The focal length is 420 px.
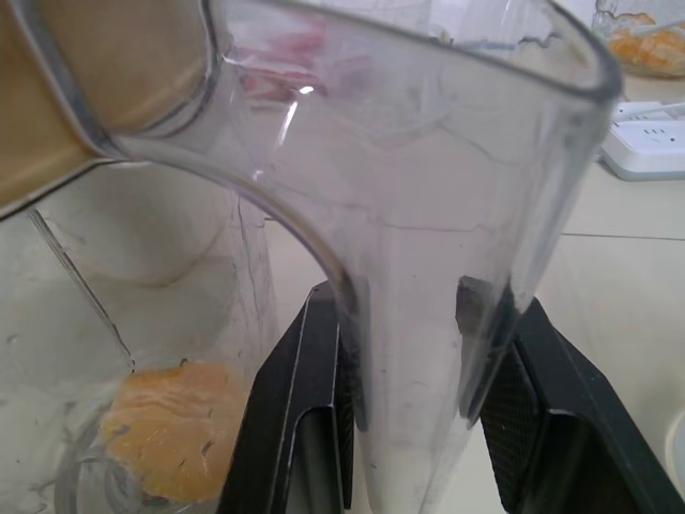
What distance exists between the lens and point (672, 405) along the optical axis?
0.193 metres

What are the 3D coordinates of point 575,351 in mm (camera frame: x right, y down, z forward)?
(40, 16, 71)

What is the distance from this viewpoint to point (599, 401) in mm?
63

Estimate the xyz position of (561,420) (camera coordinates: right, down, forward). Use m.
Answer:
(0.032, 0.023, 0.059)

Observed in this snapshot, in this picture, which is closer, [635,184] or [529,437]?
[529,437]

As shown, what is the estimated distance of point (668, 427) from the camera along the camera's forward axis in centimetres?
18.4

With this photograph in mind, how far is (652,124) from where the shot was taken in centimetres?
35.0

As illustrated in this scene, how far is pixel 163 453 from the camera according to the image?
11.1 cm

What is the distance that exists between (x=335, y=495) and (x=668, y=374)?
0.216 meters

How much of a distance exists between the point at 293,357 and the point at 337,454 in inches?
0.66

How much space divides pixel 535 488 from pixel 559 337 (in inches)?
0.98

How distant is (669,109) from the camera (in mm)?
369

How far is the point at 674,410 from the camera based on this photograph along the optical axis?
19.1 centimetres

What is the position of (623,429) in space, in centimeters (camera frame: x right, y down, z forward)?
(4.2, 2.5, 6.0)

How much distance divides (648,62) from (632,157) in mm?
223

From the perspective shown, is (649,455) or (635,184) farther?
(635,184)

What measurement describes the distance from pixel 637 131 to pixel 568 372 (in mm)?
366

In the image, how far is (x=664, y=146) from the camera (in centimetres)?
32.7

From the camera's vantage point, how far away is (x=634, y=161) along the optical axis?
0.322 meters

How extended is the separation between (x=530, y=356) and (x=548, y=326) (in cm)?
1.2
